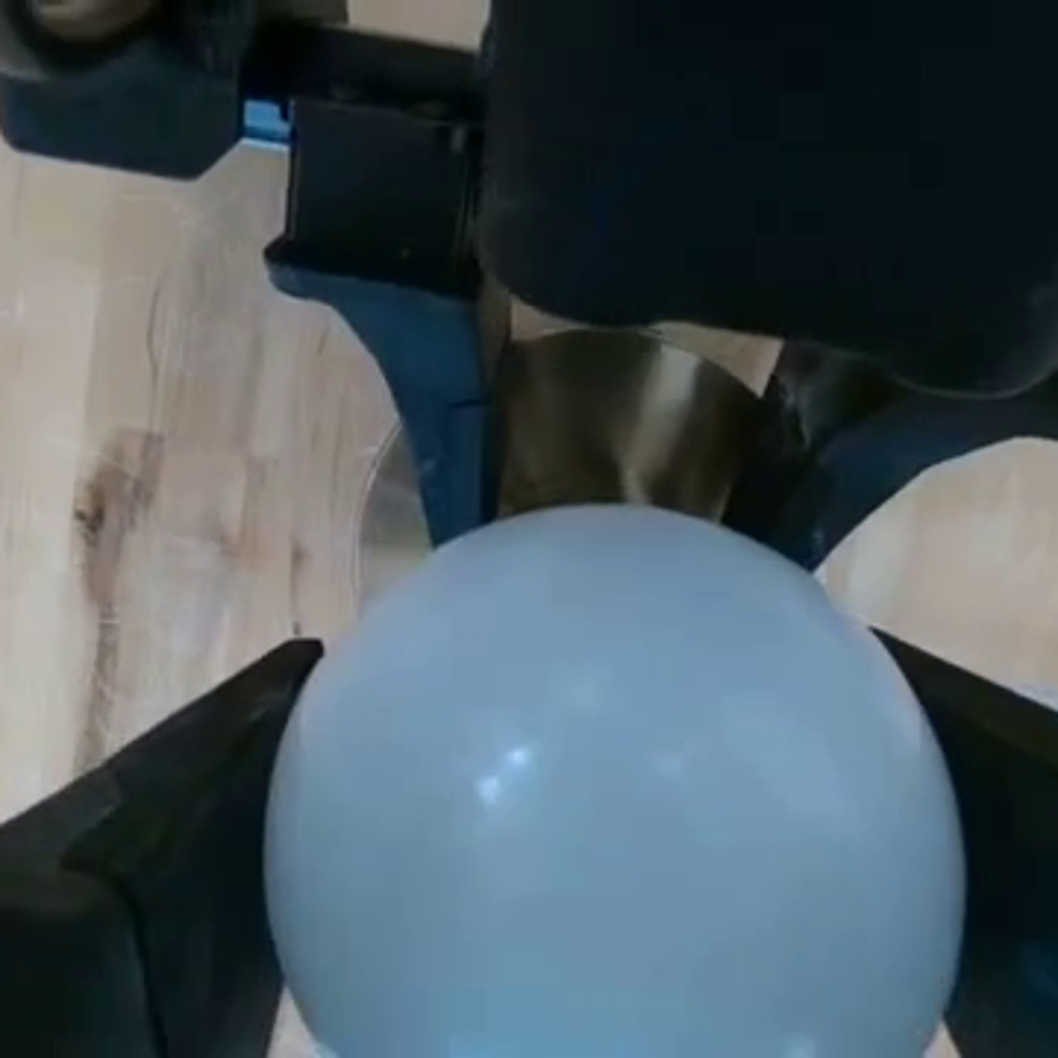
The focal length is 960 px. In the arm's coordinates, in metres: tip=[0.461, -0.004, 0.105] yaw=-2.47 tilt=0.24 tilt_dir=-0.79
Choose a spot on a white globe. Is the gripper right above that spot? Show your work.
White globe: pixel (618, 827)
Where the gripper would land: (585, 692)
Gap right in the picture ≈ 0.000 m
Gap up in the picture ≈ 0.000 m
Picture right, in the arm's axes = (cos(yaw), sin(yaw)) = (cos(-2.47), sin(-2.47)) = (-0.783, -0.622)
Picture up, in the arm's axes = (-sin(yaw), cos(yaw)) = (0.622, -0.783)
Move = gap right × picture right + gap up × picture up = 0.000 × (-0.783, -0.622) + 0.000 × (0.622, -0.783) = (0.000, 0.000) m
New position = tip + move = (0.461, -0.004) + (0.000, 0.000) = (0.461, -0.004) m
Distance to move = √(0.000² + 0.000²) = 0.000 m
Lined up (within 0.02 m)? 0.000 < 0.02, so yes
